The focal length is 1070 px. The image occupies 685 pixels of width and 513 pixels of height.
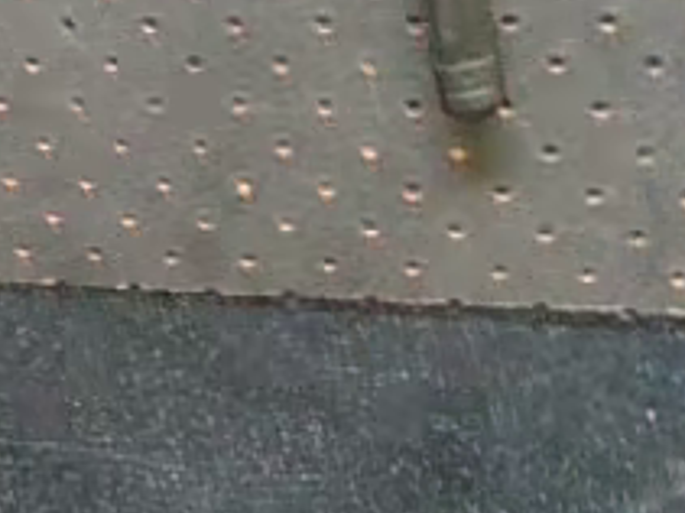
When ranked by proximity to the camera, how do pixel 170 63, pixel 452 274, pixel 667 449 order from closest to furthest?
pixel 667 449, pixel 170 63, pixel 452 274

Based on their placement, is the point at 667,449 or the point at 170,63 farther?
the point at 170,63

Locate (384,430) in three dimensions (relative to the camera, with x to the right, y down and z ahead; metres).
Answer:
(0.011, 0.047, 0.298)

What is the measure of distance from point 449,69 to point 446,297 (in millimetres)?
75

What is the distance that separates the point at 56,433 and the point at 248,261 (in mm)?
81

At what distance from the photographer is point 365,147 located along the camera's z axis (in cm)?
31.6

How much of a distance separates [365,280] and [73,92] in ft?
0.353

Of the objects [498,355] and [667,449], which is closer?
[667,449]

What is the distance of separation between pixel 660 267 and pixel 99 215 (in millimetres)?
171

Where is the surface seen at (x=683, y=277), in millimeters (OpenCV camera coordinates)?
(98, 6, 323)

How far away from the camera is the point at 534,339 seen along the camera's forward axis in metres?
0.325

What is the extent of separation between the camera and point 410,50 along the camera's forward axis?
0.301 metres

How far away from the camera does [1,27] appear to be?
0.311 m

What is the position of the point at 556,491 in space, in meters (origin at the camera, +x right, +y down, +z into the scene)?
(0.053, 0.059, 0.280)

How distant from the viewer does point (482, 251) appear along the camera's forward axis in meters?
0.326

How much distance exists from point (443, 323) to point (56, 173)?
130 mm

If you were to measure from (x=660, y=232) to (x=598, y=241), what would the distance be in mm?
17

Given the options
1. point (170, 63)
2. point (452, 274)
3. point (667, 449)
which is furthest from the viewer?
point (452, 274)

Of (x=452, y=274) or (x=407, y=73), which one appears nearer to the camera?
(x=407, y=73)

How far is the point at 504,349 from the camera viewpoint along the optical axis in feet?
1.055

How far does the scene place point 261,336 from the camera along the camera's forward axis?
0.330 metres

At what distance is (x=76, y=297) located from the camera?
347 millimetres

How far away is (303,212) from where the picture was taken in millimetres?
327
